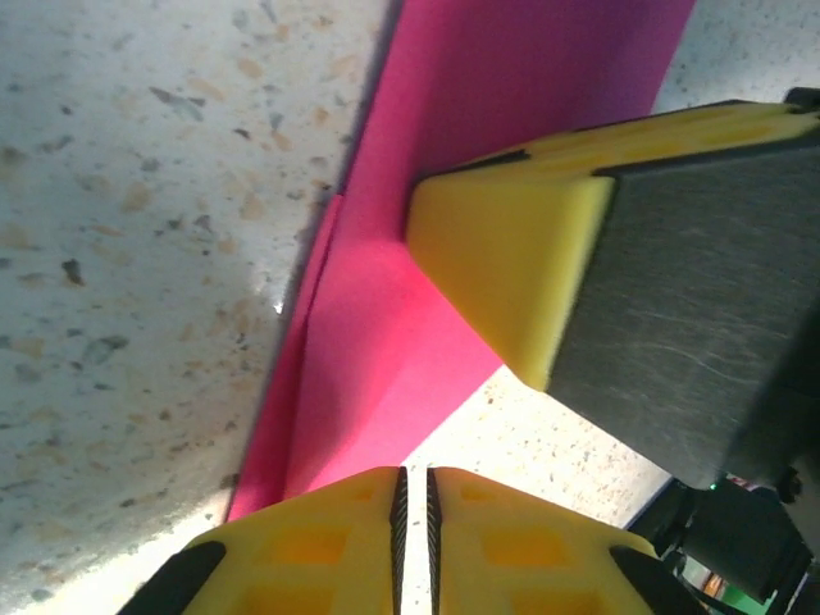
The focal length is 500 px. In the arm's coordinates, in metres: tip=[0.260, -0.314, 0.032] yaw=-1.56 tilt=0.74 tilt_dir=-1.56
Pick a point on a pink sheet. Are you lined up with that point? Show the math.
Pink sheet: pixel (484, 76)
Where the gripper would land if lowered straight down: (347, 429)
Offset right in the picture ≈ 0.037 m
Offset up in the picture ≈ 0.069 m
Picture right, in the arm's axes = (cos(yaw), sin(yaw)) = (cos(-1.56), sin(-1.56)) = (0.011, -1.000)
Picture up, in the arm's axes = (-sin(yaw), cos(yaw)) = (1.000, 0.011)
Move = offset right × picture right + offset up × picture up = 0.037 × (0.011, -1.000) + 0.069 × (1.000, 0.011) = (0.069, -0.036) m
New position = tip + move = (0.260, -0.314) + (0.069, -0.036) = (0.329, -0.350) m
Length of the move = √(0.069² + (-0.036)²) = 0.078 m
Lined up (within 0.02 m)? 0.078 ≥ 0.02, so no
